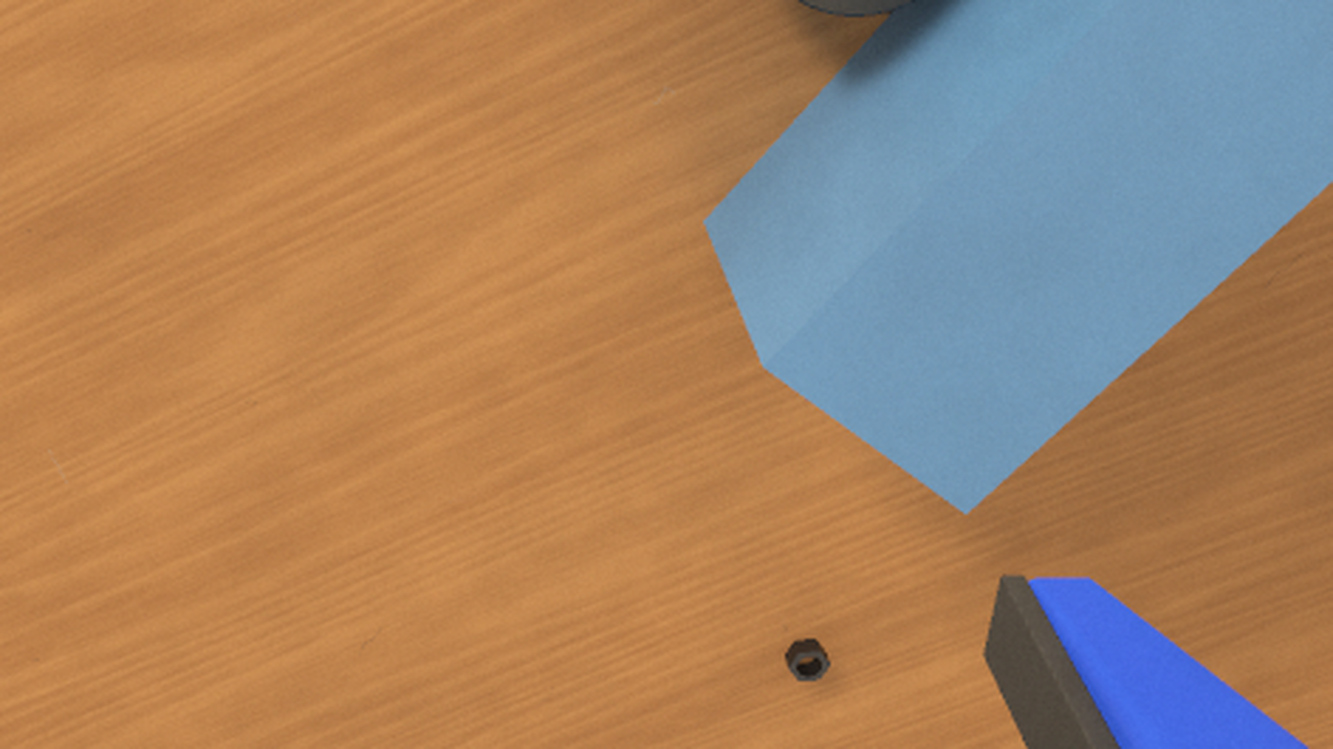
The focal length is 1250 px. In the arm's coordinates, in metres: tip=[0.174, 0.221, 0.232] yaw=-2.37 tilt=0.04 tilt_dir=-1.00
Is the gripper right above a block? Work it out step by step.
Block: at (1091, 103)
Spot straight below the gripper: (447, 74)
Gap right in the image ≈ 0.107 m
Gap up in the image ≈ 0.015 m, ignoring height (the point only appears below the landing spot because of the viewpoint)
Image right, in the arm's axes = (cos(yaw), sin(yaw)) = (cos(-2.37), sin(-2.37)) = (-0.717, -0.697)
Image up, in the arm's axes = (-sin(yaw), cos(yaw)) = (0.697, -0.717)
Move = gap right × image right + gap up × image up = 0.107 × (-0.717, -0.697) + 0.015 × (0.697, -0.717) = (-0.066, -0.085) m
Goal = tip + move = (0.174, 0.221) + (-0.066, -0.085) = (0.108, 0.136) m
Distance to move = √((-0.066)² + (-0.085)²) = 0.108 m
Lined up (within 0.02 m)? 0.108 ≥ 0.02, so no
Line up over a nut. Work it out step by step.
Nut: at (809, 668)
Spot straight below the gripper: (447, 74)
Gap right in the image ≈ 0.094 m
Gap up in the image ≈ -0.160 m
Image right, in the arm's axes = (cos(yaw), sin(yaw)) = (cos(-2.37), sin(-2.37)) = (-0.717, -0.697)
Image up, in the arm's axes = (-sin(yaw), cos(yaw)) = (0.697, -0.717)
Move = gap right × image right + gap up × image up = 0.094 × (-0.717, -0.697) + (-0.160) × (0.697, -0.717) = (-0.179, 0.049) m
Goal = tip + move = (0.174, 0.221) + (-0.179, 0.049) = (-0.005, 0.270) m
Distance to move = √((-0.179)² + 0.049²) = 0.186 m
Lined up before the move (within 0.02 m)? 0.186 ≥ 0.02, so no
